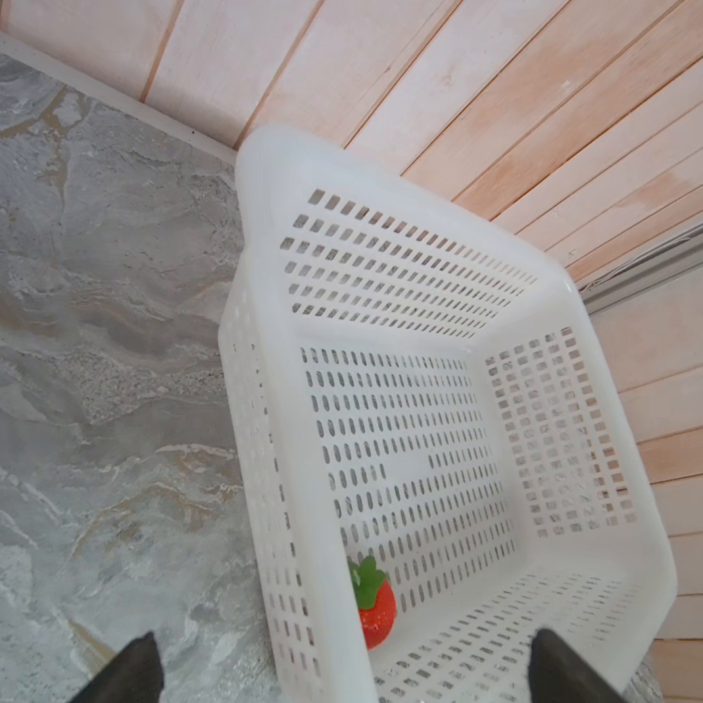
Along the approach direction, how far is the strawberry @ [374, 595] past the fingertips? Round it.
I'd say 11 cm.
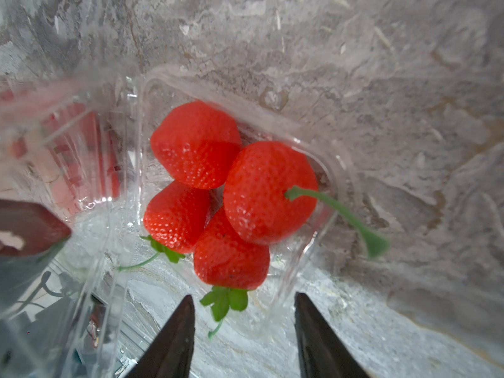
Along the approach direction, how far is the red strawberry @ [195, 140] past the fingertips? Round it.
I'd say 3 cm.
